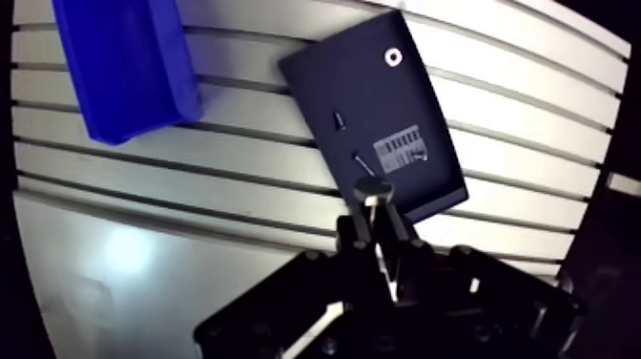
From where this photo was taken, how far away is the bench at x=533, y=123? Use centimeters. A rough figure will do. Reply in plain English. The z-distance from the camera to the bench at x=533, y=123 is 36 centimeters.
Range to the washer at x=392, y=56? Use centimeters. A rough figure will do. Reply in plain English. Looking through the camera, the washer at x=392, y=56 is about 34 centimeters away.
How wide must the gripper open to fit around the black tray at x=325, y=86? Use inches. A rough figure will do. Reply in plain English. The width across the black tray at x=325, y=86 works out to 5 inches.
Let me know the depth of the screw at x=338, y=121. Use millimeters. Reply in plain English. Along the camera's viewing axis, the screw at x=338, y=121 is 358 millimeters out.
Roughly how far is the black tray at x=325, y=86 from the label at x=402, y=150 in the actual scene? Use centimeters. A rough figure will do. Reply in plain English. Measured in 3D, the distance from the black tray at x=325, y=86 to the label at x=402, y=150 is 10 centimeters.
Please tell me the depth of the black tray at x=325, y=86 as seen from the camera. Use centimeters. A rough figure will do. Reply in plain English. From the viewpoint of this photo, the black tray at x=325, y=86 is 35 centimeters away.
